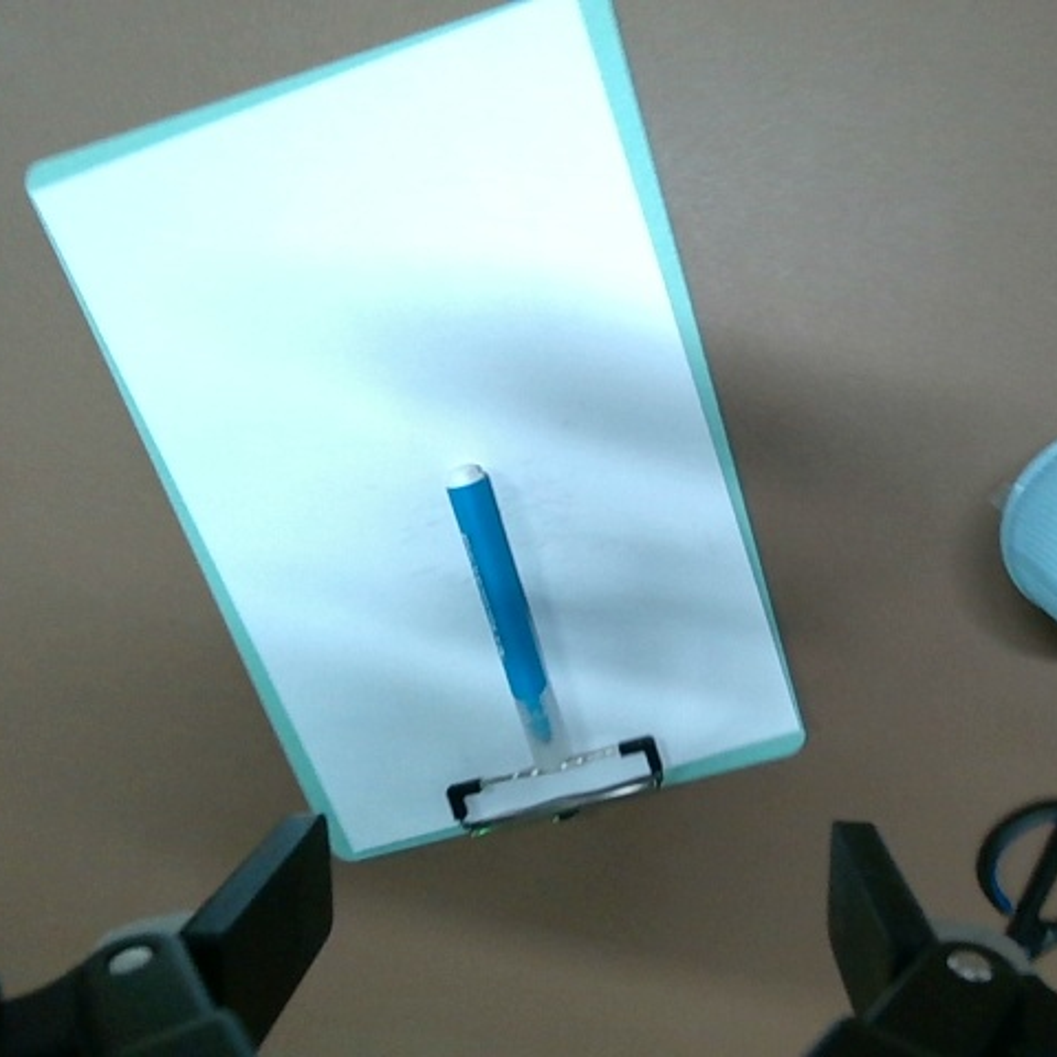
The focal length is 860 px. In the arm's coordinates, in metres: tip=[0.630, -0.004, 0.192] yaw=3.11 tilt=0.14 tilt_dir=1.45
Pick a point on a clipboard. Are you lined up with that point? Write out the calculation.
Clipboard: pixel (373, 399)
Going straight down, the gripper lands at: (617, 558)
Gap right in the image ≈ -0.094 m
Gap up in the image ≈ 0.066 m
Image right, in the arm's axes = (cos(yaw), sin(yaw)) = (cos(3.11), sin(3.11)) = (-1.000, 0.032)
Image up, in the arm's axes = (-sin(yaw), cos(yaw)) = (-0.032, -1.000)
Move = gap right × image right + gap up × image up = -0.094 × (-1.000, 0.032) + 0.066 × (-0.032, -1.000) = (0.092, -0.069) m
Target = tip + move = (0.630, -0.004) + (0.092, -0.069) = (0.722, -0.073) m
Length of the move = √(0.092² + (-0.069)²) = 0.115 m
Lined up (within 0.02 m)? 0.115 ≥ 0.02, so no
